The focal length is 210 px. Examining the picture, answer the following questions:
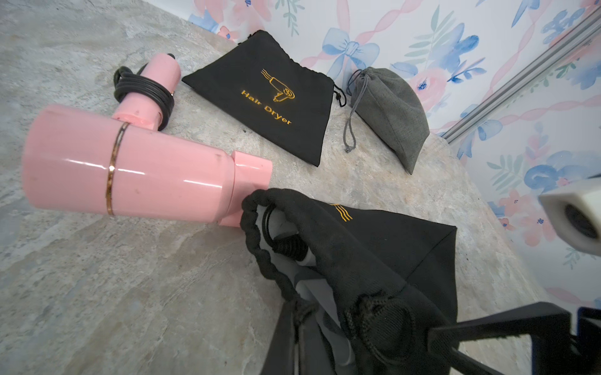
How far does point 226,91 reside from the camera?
307 mm

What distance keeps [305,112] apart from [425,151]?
0.39 meters

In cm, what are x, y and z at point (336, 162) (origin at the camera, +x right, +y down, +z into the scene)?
(7.0, -4.7, 36.1)

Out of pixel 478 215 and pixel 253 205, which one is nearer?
pixel 253 205

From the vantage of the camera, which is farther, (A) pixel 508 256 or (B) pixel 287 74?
(A) pixel 508 256

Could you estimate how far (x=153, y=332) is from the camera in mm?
151

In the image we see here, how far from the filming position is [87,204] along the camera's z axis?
0.14 meters

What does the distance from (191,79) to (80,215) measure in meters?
0.20

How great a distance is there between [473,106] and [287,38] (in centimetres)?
63.2

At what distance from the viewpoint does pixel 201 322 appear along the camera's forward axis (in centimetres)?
16.6

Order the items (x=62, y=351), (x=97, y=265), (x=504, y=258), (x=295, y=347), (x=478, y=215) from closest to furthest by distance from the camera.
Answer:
1. (x=295, y=347)
2. (x=62, y=351)
3. (x=97, y=265)
4. (x=504, y=258)
5. (x=478, y=215)

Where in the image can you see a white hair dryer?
[289,241]

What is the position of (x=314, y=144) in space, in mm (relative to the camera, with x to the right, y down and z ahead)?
(29, -69, 336)

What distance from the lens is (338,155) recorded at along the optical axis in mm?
373

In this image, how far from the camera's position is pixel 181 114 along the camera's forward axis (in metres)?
0.26

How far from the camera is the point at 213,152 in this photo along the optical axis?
17.4cm

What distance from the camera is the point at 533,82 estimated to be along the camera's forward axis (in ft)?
1.92

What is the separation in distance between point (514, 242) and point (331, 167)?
24.25 inches
